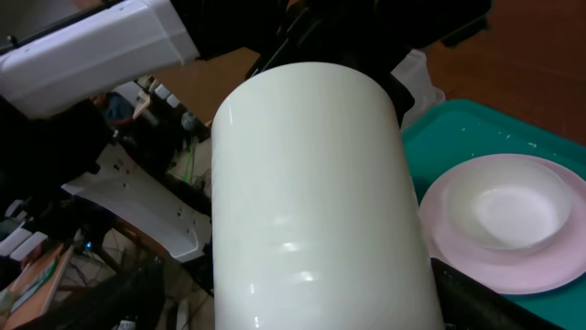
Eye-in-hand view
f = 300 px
> For point (159, 220) and point (374, 139), how much farther from the camera is the first?
Around 29.8 centimeters
> Point (358, 132) from point (90, 172), distance?
Around 33.1 centimeters
> Please report the distance between the lens and point (358, 132).
Around 8.1 centimeters
> Distance of point (492, 91) from the lens?
Around 50.9 centimeters
